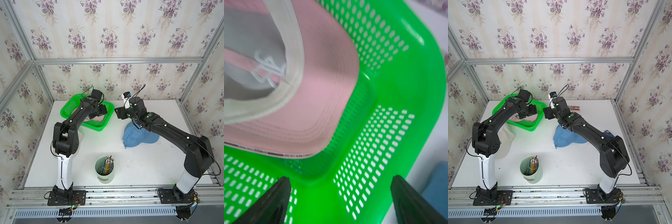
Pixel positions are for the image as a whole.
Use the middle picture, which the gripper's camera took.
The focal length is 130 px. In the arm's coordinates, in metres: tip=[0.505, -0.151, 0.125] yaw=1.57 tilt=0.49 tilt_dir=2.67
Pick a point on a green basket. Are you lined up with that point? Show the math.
Green basket: at (416, 97)
Going straight down, the gripper lands at: (328, 147)
Offset right in the picture ≈ 0.103 m
Offset up in the picture ≈ 0.063 m
Picture right, in the arm's axes = (cos(yaw), sin(yaw)) = (cos(1.57), sin(1.57)) = (0.001, 1.000)
Picture up, in the arm's axes = (-sin(yaw), cos(yaw)) = (-1.000, 0.001)
Move = offset right × picture right + offset up × picture up = 0.103 × (0.001, 1.000) + 0.063 × (-1.000, 0.001) = (-0.063, 0.103) m
New position = tip + move = (0.505, -0.151) + (-0.063, 0.103) = (0.442, -0.048) m
Distance to move = √((-0.063)² + 0.103²) = 0.121 m
Lined up (within 0.02 m)? 0.121 ≥ 0.02, so no
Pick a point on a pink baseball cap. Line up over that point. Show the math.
Pink baseball cap: at (319, 87)
Going straight down, the gripper lands at: (328, 147)
Offset right in the picture ≈ -0.009 m
Offset up in the picture ≈ 0.078 m
Picture right, in the arm's axes = (cos(yaw), sin(yaw)) = (cos(1.57), sin(1.57)) = (0.001, 1.000)
Picture up, in the arm's axes = (-sin(yaw), cos(yaw)) = (-1.000, 0.001)
Move = offset right × picture right + offset up × picture up = -0.009 × (0.001, 1.000) + 0.078 × (-1.000, 0.001) = (-0.078, -0.009) m
New position = tip + move = (0.505, -0.151) + (-0.078, -0.009) = (0.427, -0.160) m
Distance to move = √((-0.078)² + (-0.009)²) = 0.079 m
Lined up before the move (within 0.02 m)? 0.079 ≥ 0.02, so no
